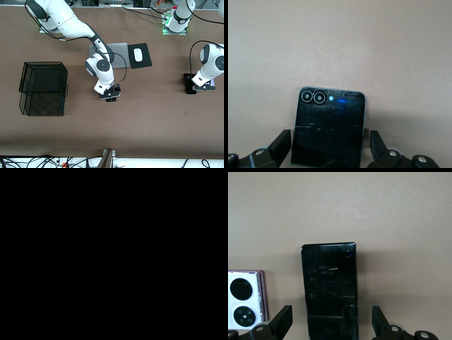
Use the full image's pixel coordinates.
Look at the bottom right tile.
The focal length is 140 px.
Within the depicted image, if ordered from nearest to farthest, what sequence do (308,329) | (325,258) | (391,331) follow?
(391,331)
(325,258)
(308,329)

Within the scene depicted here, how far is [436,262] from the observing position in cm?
17.4

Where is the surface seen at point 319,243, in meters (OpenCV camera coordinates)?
(-0.029, -0.019, 0.181)

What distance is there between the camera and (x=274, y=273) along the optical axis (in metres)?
0.193

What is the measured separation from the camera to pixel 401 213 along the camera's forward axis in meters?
0.167

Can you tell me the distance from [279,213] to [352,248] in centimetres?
10.7

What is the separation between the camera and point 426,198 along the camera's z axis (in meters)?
0.162

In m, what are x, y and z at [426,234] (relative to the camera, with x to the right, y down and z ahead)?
(0.108, -0.029, 0.169)

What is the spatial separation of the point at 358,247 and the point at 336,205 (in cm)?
6.0

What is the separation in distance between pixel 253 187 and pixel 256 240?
68mm

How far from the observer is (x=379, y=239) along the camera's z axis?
6.87 inches

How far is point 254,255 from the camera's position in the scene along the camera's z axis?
19.0cm

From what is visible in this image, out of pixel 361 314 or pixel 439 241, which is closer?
pixel 439 241

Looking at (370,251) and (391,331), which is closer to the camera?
(391,331)

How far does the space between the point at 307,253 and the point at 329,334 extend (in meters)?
0.116

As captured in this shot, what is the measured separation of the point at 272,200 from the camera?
0.176m

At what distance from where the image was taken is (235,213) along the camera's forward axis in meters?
0.182
